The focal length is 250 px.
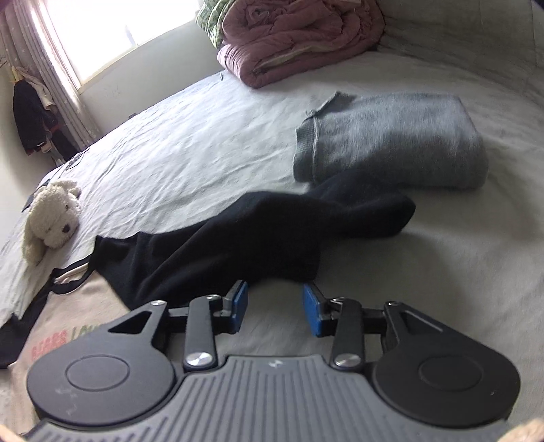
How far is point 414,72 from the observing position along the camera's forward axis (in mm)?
414

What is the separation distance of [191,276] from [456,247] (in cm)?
23.1

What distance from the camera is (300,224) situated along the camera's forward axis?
7.02 inches

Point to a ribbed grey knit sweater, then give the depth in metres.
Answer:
(391, 142), 0.205 metres

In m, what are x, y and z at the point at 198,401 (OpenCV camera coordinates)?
(-0.016, 0.037, 0.042)

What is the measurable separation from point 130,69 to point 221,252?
8.065ft

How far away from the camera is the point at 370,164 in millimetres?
218

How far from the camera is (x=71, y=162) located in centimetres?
109.5

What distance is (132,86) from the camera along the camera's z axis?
72.15 inches

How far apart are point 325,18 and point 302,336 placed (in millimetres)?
818

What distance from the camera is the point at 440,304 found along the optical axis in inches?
5.69

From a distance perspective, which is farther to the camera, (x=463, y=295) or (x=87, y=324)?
(x=87, y=324)

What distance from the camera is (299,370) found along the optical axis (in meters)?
0.053

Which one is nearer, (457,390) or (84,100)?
(457,390)

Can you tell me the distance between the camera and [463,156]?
17.2cm

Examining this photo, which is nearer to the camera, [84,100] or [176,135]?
[176,135]

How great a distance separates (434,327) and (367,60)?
0.730 meters

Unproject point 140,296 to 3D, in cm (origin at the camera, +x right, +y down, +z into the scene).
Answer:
(-13.7, 7.3, 22.8)
